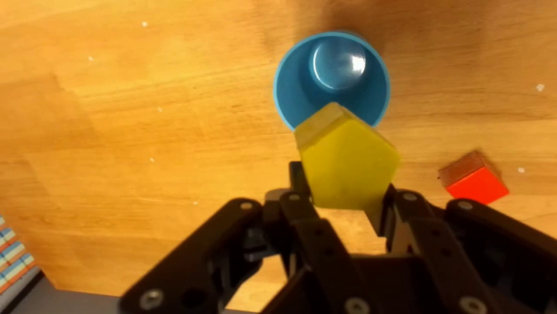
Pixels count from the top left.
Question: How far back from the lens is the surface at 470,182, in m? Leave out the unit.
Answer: 0.28

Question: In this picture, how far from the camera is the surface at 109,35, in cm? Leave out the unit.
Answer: 34

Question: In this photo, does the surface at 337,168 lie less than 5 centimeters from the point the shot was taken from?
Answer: no

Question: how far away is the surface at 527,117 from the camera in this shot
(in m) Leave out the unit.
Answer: 0.27

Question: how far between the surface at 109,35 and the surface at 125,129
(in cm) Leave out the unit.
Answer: 11

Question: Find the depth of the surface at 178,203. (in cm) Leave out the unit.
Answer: 44

